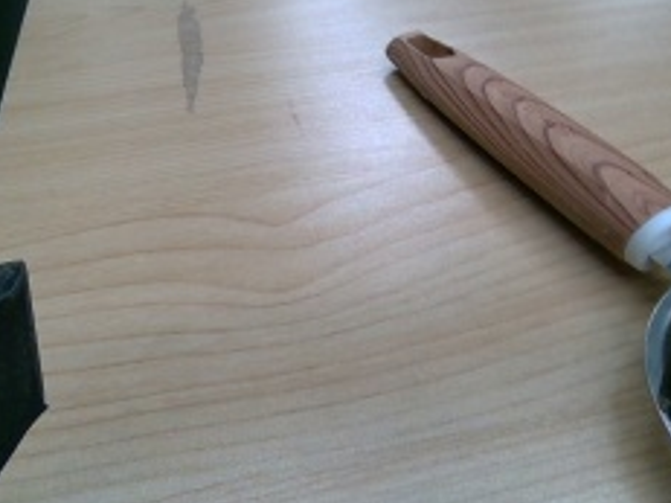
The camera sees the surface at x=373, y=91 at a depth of 0.22 metres.
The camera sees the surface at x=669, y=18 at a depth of 0.25 metres.
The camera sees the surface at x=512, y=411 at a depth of 0.13 metres.
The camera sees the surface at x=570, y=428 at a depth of 0.13 metres.
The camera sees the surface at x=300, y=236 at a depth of 0.17 metres.
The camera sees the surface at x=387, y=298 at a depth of 0.16 metres.
